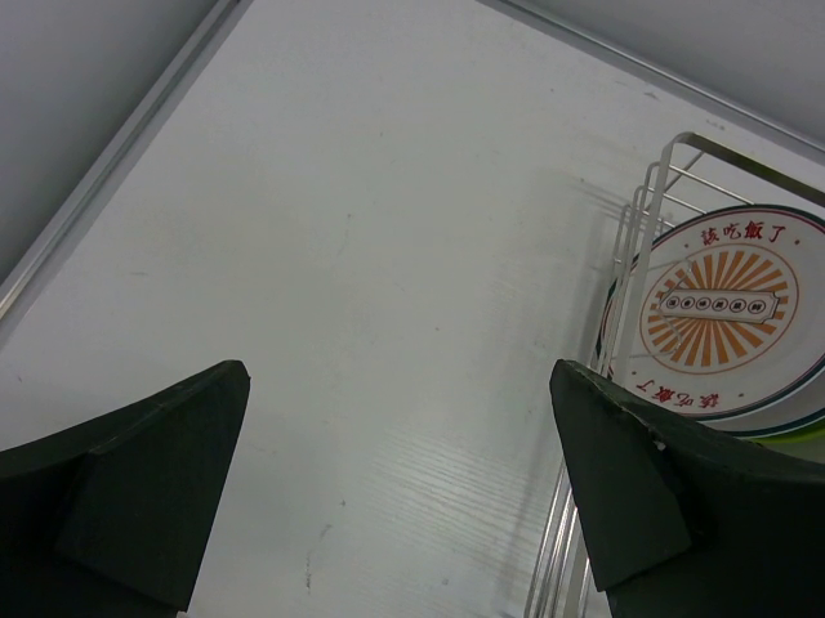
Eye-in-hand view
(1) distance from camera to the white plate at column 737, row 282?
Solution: 35.8 cm or so.
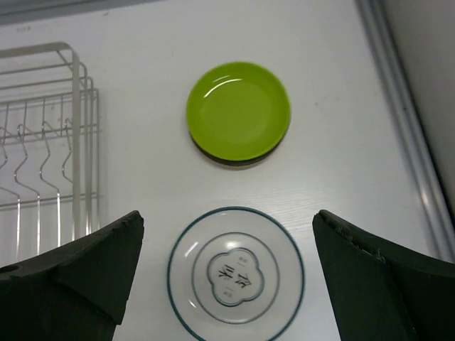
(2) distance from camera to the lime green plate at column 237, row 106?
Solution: 42.7 cm or so.
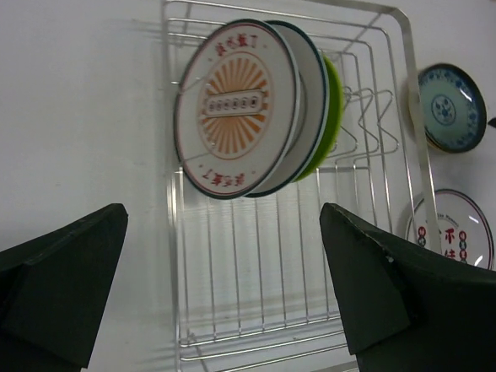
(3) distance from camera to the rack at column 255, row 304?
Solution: 40.6 cm or so.
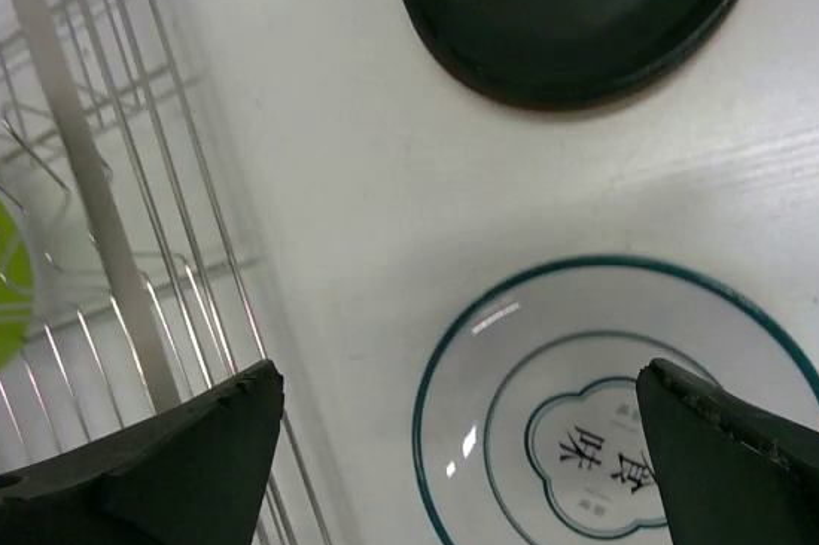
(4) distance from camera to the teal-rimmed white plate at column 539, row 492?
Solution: 27.0 cm or so.
